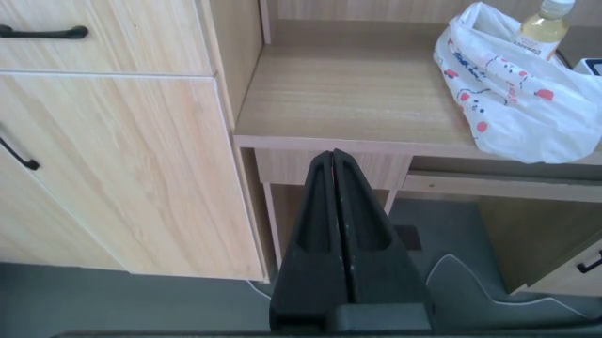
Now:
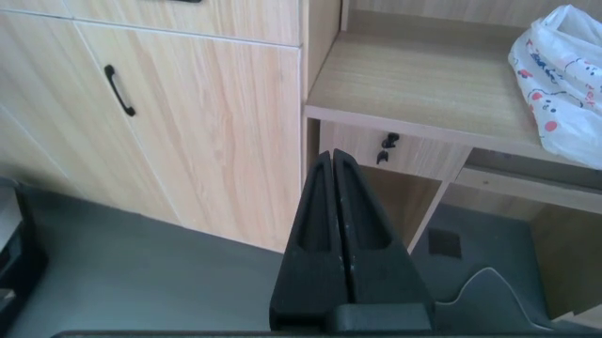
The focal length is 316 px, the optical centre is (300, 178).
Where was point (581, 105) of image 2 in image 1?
[506, 102]
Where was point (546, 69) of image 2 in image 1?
[469, 67]
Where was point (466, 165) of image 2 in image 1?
[409, 172]
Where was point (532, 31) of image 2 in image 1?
[451, 30]
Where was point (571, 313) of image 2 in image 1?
[525, 285]
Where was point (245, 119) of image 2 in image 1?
[172, 157]
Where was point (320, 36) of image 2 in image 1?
[239, 58]
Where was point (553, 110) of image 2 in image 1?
[482, 110]
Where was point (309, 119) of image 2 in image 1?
[242, 149]
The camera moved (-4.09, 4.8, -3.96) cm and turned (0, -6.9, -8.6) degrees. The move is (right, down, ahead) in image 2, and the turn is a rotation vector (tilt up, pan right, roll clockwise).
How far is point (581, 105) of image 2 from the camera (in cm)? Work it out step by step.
Match in image 1: (506, 102)
Lens distortion: small
Without the rotation = (506, 102) rotated by (0, 6.9, 8.6) degrees = (575, 132)
Shift in y = 132 - 105 = 27 px
Pixels from centre = 132 - 178 = -46 px
Depth = (focal length * move down - pixels from centre * move ahead) / shift = (316 * 4.8 - (-46) * (-3.96)) / 27 = (1516.8 - 182.16) / 27 = 1334.64 / 27 = 49.4 cm
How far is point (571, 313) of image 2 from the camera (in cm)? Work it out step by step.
Match in image 1: (525, 285)
Lens distortion: too large to triangulate
Depth ≈ 87.9 cm
